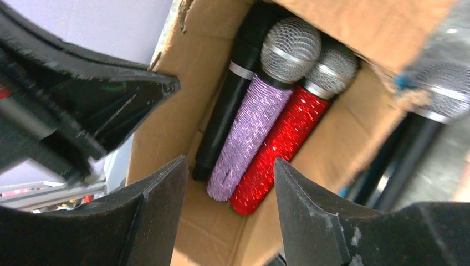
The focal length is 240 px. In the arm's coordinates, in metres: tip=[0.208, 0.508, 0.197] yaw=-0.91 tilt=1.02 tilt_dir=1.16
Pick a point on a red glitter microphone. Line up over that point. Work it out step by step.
Red glitter microphone: pixel (328, 77)
Spot straight below the gripper: (307, 148)
Error right in the picture ≈ 0.025 m
Error up in the picture ≈ 0.066 m
Picture right, in the arm's axes = (cos(yaw), sin(yaw)) = (cos(-0.91), sin(-0.91)) = (0.614, -0.790)
Picture up, in the arm's axes = (-sin(yaw), cos(yaw)) = (0.790, 0.614)
Move = error right × picture right + error up × picture up = 0.025 × (0.614, -0.790) + 0.066 × (0.790, 0.614) = (0.067, 0.021) m
Goal = tip + move = (0.208, 0.508) + (0.067, 0.021) = (0.275, 0.529) m
Length of the move = √(0.067² + 0.021²) = 0.070 m
Lined up already (within 0.02 m)? 0.070 ≥ 0.02, so no
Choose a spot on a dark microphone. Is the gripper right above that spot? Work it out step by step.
Dark microphone: pixel (429, 118)
Spot straight below the gripper: (307, 148)
Error right in the picture ≈ 0.098 m
Error up in the picture ≈ 0.029 m
Picture right, in the arm's axes = (cos(yaw), sin(yaw)) = (cos(-0.91), sin(-0.91)) = (0.614, -0.790)
Picture up, in the arm's axes = (-sin(yaw), cos(yaw)) = (0.790, 0.614)
Move = error right × picture right + error up × picture up = 0.098 × (0.614, -0.790) + 0.029 × (0.790, 0.614) = (0.083, -0.060) m
Goal = tip + move = (0.208, 0.508) + (0.083, -0.060) = (0.291, 0.448) m
Length of the move = √(0.083² + (-0.060)²) = 0.102 m
Lined up (within 0.02 m)? 0.102 ≥ 0.02, so no
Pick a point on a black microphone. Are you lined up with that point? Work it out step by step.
Black microphone: pixel (266, 13)
Spot straight below the gripper: (307, 148)
Error right in the picture ≈ -0.017 m
Error up in the picture ≈ 0.122 m
Picture right, in the arm's axes = (cos(yaw), sin(yaw)) = (cos(-0.91), sin(-0.91)) = (0.614, -0.790)
Picture up, in the arm's axes = (-sin(yaw), cos(yaw)) = (0.790, 0.614)
Move = error right × picture right + error up × picture up = -0.017 × (0.614, -0.790) + 0.122 × (0.790, 0.614) = (0.086, 0.088) m
Goal = tip + move = (0.208, 0.508) + (0.086, 0.088) = (0.294, 0.596) m
Length of the move = √(0.086² + 0.088²) = 0.123 m
Lined up (within 0.02 m)? 0.123 ≥ 0.02, so no
